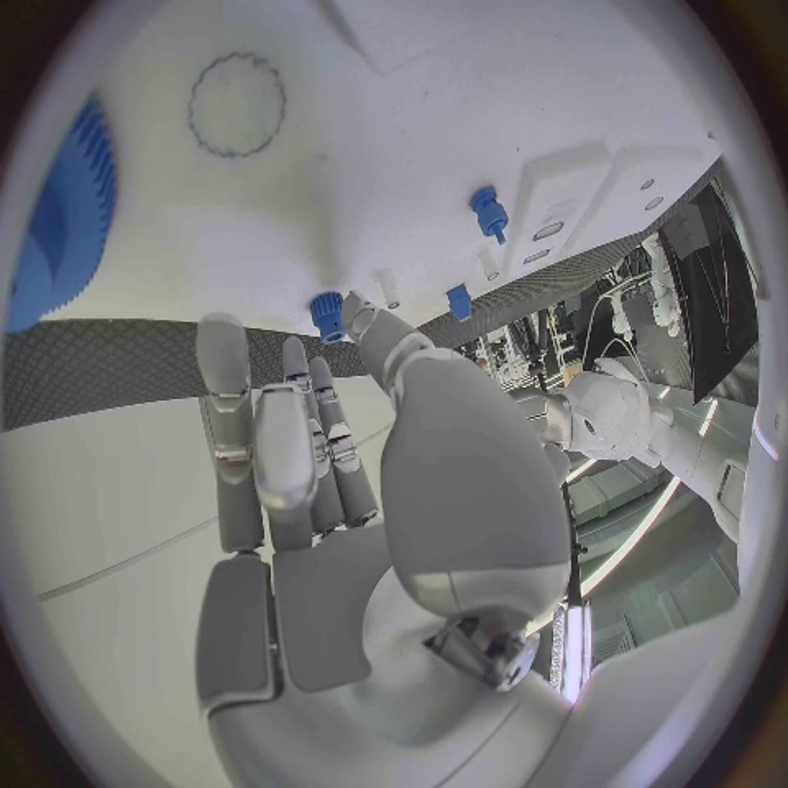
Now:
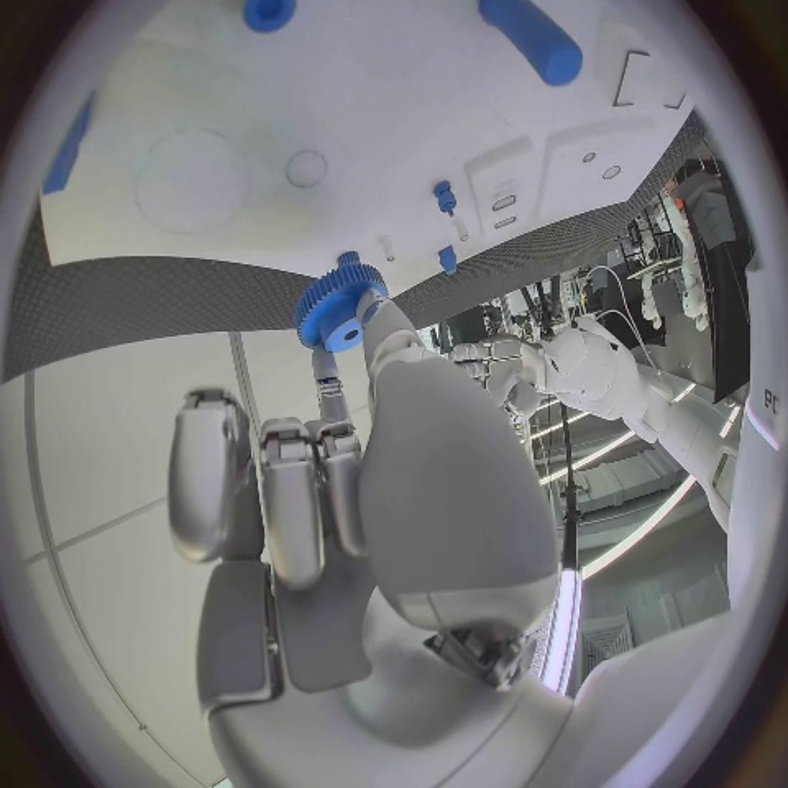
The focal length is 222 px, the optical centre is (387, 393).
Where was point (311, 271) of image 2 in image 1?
[275, 322]
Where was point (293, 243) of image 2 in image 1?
[239, 282]
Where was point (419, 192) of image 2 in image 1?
[452, 201]
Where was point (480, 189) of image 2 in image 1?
[533, 208]
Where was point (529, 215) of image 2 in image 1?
[561, 249]
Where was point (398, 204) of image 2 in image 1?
[416, 218]
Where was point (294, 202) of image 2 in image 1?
[229, 201]
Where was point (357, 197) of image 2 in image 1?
[351, 196]
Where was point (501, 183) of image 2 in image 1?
[559, 202]
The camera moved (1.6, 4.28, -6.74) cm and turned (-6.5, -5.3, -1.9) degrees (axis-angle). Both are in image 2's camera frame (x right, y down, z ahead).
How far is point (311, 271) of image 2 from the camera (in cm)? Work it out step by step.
Same point in image 1: (275, 322)
Lens distortion: too large to triangulate
Depth by eye ≈ 20.4 cm
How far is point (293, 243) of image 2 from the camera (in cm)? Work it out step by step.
Same point in image 1: (239, 282)
Lens distortion: too large to triangulate
Depth by eye ≈ 15.4 cm
